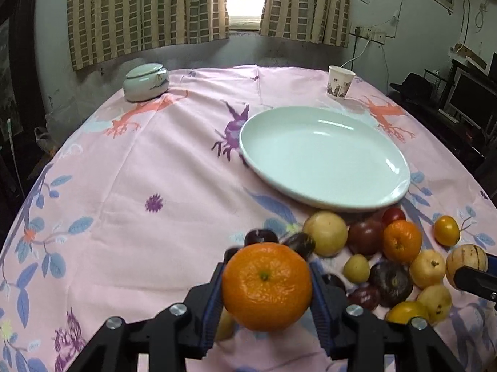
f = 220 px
1. A slot cut to match the width of the orange mandarin at pixel x=266, y=286 is used for the lidded white jar at pixel x=145, y=82. Is the slot too narrow or too wide for it?
Too narrow.
2. Which would be easier to squeeze onto a nearly full shelf, the lidded white jar at pixel x=145, y=82 or the orange mandarin at pixel x=266, y=286?
The orange mandarin.
3. Measuring each object's horizontal distance from the right edge of the image, which is closer, the lidded white jar at pixel x=145, y=82 or the orange mandarin at pixel x=266, y=286?
The orange mandarin.
4. For a narrow frame that holds only half the photo, left or right, which half should go in so the paper cup at pixel x=340, y=82 is excluded?
Left.
5. A robot computes the horizontal offset from the lidded white jar at pixel x=145, y=82 to the paper cup at pixel x=340, y=82 in image pixels, with x increasing rightward. Is that offset positive or negative?
Positive.
6. Which vertical edge of the picture, left or right, is furthest from the white oval plate at pixel x=396, y=195?
Left.
